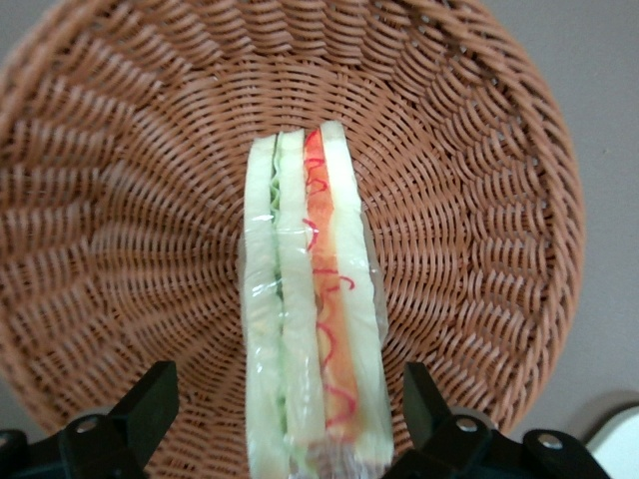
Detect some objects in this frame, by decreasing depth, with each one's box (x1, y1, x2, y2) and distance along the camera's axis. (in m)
brown wicker basket: [0, 0, 584, 478]; 0.212 m
wrapped sandwich: [241, 122, 393, 479]; 0.124 m

